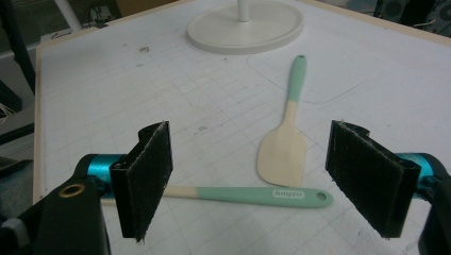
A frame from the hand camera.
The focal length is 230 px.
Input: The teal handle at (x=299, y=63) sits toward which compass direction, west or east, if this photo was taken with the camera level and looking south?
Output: west
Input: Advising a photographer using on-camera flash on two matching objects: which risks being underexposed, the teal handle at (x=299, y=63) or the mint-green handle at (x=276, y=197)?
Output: the teal handle
